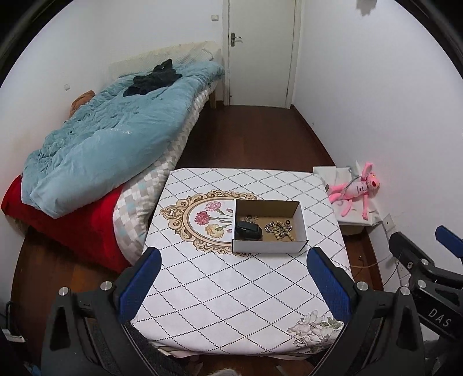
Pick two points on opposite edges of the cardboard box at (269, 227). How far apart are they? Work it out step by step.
Actual size ≈ 13.7 cm
Opposite edges: (269, 253), (270, 200)
Size in the image = √((270 - 269)² + (253 - 200)²) = 53 px
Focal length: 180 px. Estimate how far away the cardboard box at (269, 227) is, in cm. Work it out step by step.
Distance = focal length × actual size / size in the image = 180 × 13.7 / 53 = 46.5 cm
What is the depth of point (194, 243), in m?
0.449
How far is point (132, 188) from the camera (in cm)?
52.9
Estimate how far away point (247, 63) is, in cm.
174.7
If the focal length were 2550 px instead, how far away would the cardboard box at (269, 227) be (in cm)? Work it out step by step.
Distance = focal length × actual size / size in the image = 2550 × 13.7 / 53 = 659.2 cm
